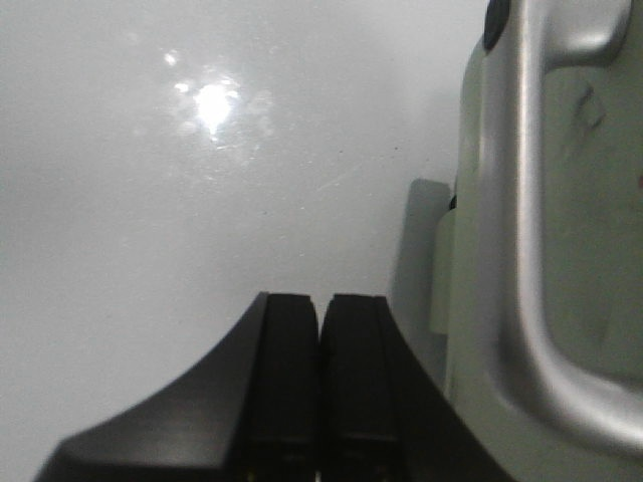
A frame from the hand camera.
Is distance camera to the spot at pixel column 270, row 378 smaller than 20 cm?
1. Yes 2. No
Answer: 1. Yes
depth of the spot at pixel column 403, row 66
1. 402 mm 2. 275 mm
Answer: 1. 402 mm
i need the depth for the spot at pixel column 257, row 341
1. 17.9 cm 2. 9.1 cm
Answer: 2. 9.1 cm
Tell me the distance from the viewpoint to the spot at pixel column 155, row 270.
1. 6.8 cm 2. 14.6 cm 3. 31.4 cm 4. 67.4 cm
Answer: 3. 31.4 cm
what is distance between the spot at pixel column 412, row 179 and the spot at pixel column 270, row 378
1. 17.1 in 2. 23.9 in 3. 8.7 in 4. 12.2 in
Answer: 4. 12.2 in
